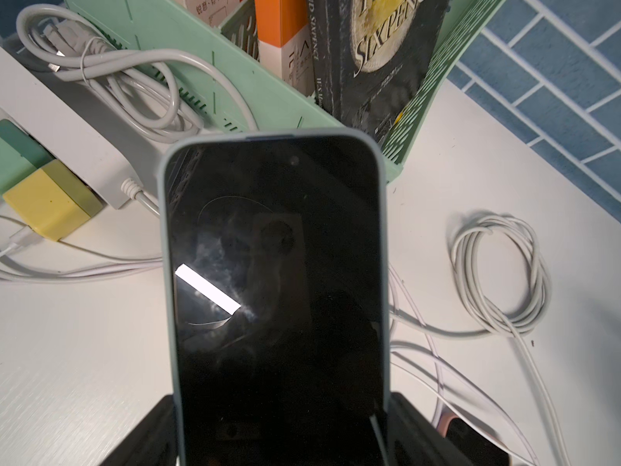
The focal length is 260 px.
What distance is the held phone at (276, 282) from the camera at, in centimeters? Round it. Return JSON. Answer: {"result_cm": 8}
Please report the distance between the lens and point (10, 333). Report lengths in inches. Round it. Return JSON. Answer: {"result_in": 6}
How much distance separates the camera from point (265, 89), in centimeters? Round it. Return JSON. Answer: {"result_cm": 19}
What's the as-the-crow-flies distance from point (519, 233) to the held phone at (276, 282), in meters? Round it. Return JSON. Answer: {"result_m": 0.38}
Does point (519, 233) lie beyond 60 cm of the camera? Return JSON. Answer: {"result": false}
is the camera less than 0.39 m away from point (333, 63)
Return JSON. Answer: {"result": true}
